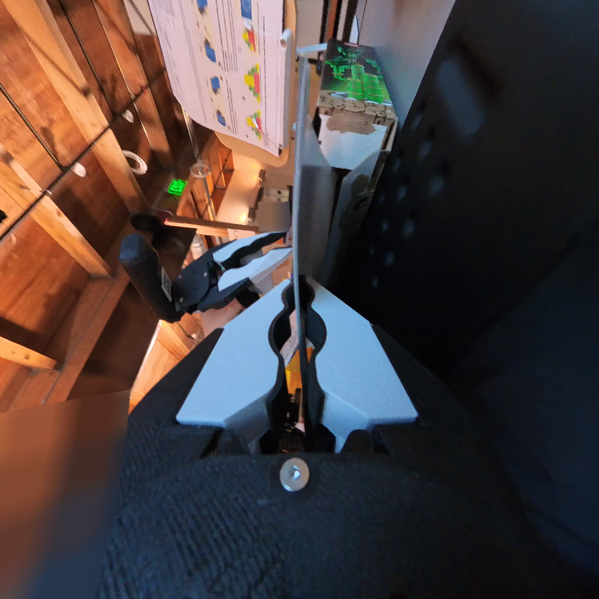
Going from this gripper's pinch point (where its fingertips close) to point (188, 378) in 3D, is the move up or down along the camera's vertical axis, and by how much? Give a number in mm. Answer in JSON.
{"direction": "down", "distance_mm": 37}

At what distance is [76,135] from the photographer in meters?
2.907

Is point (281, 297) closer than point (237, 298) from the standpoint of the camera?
Yes

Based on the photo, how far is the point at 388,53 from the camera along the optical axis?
252 millimetres

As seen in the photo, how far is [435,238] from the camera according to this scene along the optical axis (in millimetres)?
92

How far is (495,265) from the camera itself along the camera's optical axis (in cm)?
7.0

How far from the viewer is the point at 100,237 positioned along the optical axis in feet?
11.260

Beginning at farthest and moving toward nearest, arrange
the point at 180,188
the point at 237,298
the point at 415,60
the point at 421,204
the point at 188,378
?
the point at 180,188, the point at 237,298, the point at 415,60, the point at 421,204, the point at 188,378

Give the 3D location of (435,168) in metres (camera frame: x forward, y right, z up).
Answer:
(0.095, 0.051, 0.050)

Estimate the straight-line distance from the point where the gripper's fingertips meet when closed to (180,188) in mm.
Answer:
5008

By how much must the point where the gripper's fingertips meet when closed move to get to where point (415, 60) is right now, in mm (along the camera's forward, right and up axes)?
(27, 85, 158)

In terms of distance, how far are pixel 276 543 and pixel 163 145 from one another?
5.558 metres

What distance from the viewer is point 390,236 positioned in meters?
0.132

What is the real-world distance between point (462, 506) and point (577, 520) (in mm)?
30

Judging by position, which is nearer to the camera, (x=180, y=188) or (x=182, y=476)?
(x=182, y=476)

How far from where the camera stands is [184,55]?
583mm

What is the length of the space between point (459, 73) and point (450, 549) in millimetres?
133

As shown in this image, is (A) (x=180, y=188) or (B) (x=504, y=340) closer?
(B) (x=504, y=340)

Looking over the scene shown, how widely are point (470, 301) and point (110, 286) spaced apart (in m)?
4.142

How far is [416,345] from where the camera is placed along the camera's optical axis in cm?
10.3

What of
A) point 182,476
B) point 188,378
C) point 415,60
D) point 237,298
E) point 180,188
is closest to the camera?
point 182,476

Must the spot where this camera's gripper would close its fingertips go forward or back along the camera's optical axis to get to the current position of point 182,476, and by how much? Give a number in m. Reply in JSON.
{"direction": "back", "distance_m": 0.103}

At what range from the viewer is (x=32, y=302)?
2.641 meters

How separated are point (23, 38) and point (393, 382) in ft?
13.526

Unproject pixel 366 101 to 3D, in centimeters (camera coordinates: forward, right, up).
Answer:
(19.1, 5.1, 15.0)

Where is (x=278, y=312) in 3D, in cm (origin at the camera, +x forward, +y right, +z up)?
(10.4, -0.9, -0.5)

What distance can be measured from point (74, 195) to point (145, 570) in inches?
163.34
